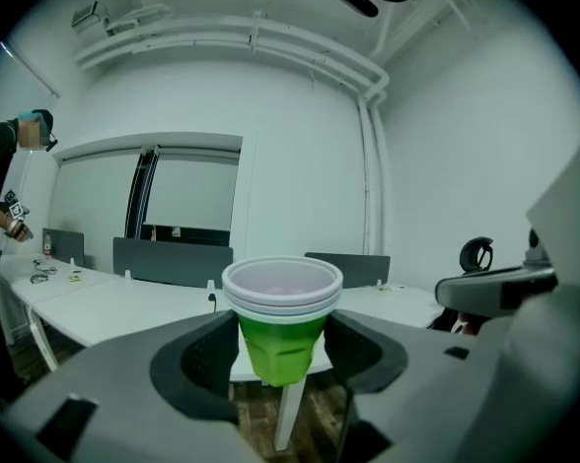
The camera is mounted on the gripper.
1. Please report the distance between the lens and the cups at (x=282, y=317). Use millimeters.
61 millimeters.
2. How far off is the point at (x=305, y=195) from the cups at (x=282, y=317) in millimeters?
1047 millimeters.
3. Give me the range from the camera to the point at (x=408, y=214). Use millimeters.
1133 millimeters.
4. What is the depth value of the point at (x=289, y=329) in millimeters?
65 millimeters.
5. Let me know the depth of the point at (x=296, y=137). Use millimeters.
1068 millimeters.
6. Estimate depth: the point at (x=305, y=195). Use millimeters.
1058 millimeters.
7. camera to the point at (x=280, y=110) distance pls
Use millimeters.
1046 millimeters.
8. Judging by depth only, is the point at (x=271, y=218) nearer to the viewer than the point at (x=280, y=351)? True or false?
False.
